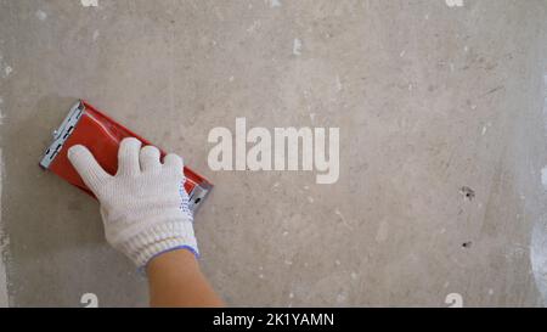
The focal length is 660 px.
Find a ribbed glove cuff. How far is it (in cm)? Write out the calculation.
Location: (161, 241)
Edge pixels: (122, 251), (192, 232)
Apparent size = sqrt((192 - 122)^2 + (251 - 232)^2) = 73 px
True size ≈ 8.9 cm
Depth = focal length * true size / apparent size = 660 * 8.9 / 73 = 80.5 cm
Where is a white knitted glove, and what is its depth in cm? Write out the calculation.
Location: (140, 201)
Edge pixels: (80, 145), (196, 254)
Apparent size = sqrt((196 - 80)^2 + (254 - 145)^2) = 159 px
True size ≈ 19.8 cm
Depth = focal length * true size / apparent size = 660 * 19.8 / 159 = 82.2 cm
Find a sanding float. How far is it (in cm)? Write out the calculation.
Location: (103, 150)
Edge pixels: (54, 131), (212, 187)
Apparent size = sqrt((212 - 54)^2 + (187 - 131)^2) = 168 px
True size ≈ 21.9 cm
Depth = focal length * true size / apparent size = 660 * 21.9 / 168 = 86.0 cm
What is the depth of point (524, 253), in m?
0.946
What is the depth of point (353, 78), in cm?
91.4
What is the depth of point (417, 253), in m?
0.934
